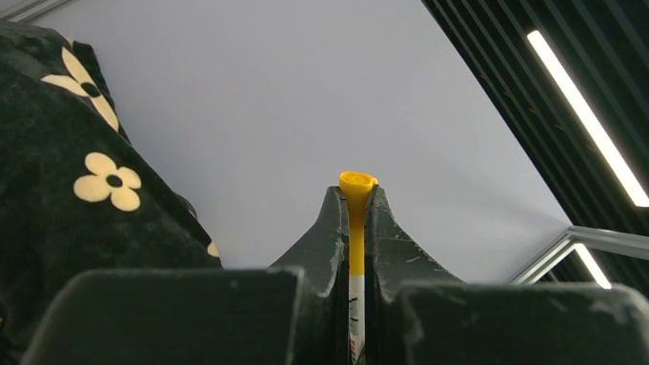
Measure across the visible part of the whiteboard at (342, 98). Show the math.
True span ≈ 64.7 cm
Edge pixels: (195, 205), (438, 29)
Span in pixels = √((438 - 195)² + (205 - 29)²) = 300 px
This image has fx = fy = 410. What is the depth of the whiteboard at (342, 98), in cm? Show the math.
Distance from the camera = focal length · true span / span in pixels = 410 · 64.7 / 300 = 88.4 cm
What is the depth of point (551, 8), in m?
2.018
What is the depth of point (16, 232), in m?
0.546
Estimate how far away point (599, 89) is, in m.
2.098
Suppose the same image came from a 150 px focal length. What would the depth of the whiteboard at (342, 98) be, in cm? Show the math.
Distance from the camera = focal length · true span / span in pixels = 150 · 64.7 / 300 = 32.4 cm
